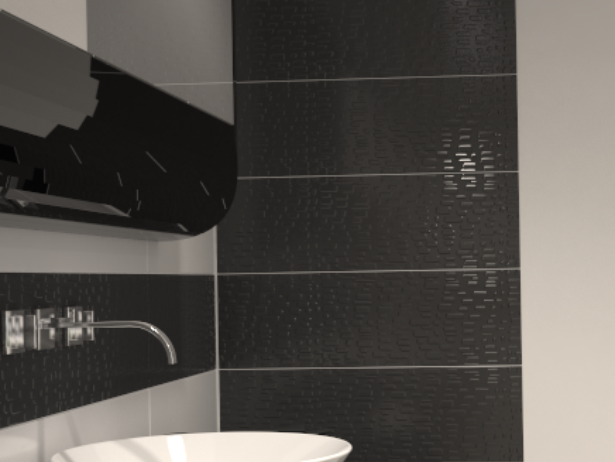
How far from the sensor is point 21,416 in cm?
236

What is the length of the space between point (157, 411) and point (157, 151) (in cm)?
95

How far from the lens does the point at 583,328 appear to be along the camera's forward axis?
11.6ft

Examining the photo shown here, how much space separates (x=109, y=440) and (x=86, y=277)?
0.38 m

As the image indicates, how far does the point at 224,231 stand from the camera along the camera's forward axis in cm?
373

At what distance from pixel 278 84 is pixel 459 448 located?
3.89 feet

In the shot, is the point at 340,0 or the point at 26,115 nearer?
the point at 26,115

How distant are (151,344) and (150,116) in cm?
93

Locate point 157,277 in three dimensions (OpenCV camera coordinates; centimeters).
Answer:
(-37, 12, 318)

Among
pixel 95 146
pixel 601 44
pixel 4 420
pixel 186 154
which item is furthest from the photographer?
pixel 601 44

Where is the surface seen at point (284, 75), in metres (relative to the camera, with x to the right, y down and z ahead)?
(-0.06, -0.45, 3.71)

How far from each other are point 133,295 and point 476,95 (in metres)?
1.21

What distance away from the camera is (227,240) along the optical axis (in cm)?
372

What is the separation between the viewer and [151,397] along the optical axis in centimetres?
311

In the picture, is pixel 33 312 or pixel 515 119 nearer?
pixel 33 312

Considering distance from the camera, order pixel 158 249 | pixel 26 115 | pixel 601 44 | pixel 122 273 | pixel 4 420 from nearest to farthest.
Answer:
pixel 26 115
pixel 4 420
pixel 122 273
pixel 158 249
pixel 601 44

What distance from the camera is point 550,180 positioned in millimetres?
3558

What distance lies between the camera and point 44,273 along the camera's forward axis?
2.49m

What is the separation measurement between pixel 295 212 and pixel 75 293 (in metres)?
1.15

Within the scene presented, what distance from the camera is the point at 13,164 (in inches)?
73.9

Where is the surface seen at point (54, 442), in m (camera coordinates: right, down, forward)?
(-0.49, 0.42, 2.51)

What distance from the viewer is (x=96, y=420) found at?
108 inches

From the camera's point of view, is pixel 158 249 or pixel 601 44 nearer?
pixel 158 249
